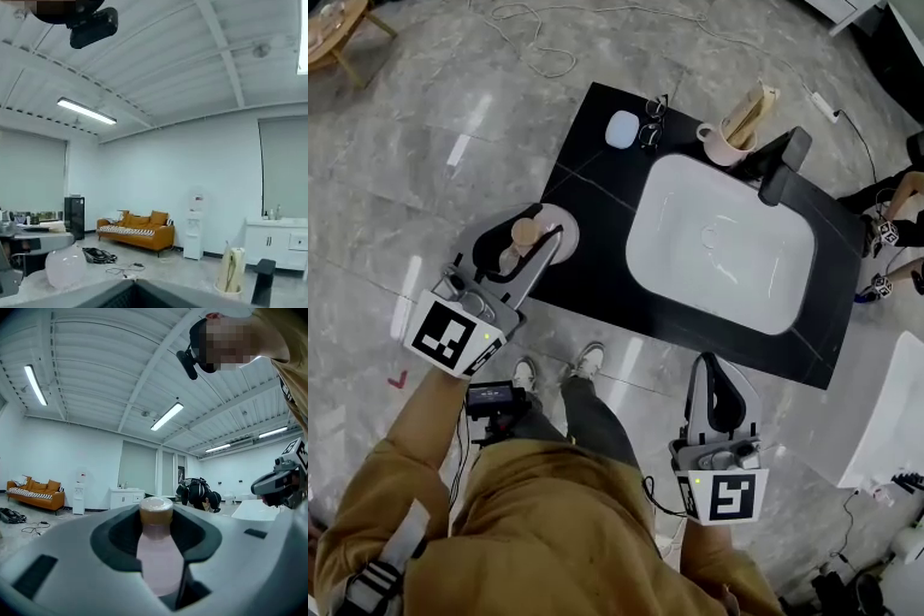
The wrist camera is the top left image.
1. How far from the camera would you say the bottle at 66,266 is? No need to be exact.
Maybe 0.22 meters.
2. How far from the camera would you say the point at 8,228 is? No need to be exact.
Maybe 0.18 meters.
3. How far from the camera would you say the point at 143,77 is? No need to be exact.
Maybe 2.48 meters.
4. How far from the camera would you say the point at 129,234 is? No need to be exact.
Maybe 2.91 meters.
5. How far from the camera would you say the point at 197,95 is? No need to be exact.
Maybe 2.91 meters.
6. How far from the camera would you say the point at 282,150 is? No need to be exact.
Maybe 2.53 meters.
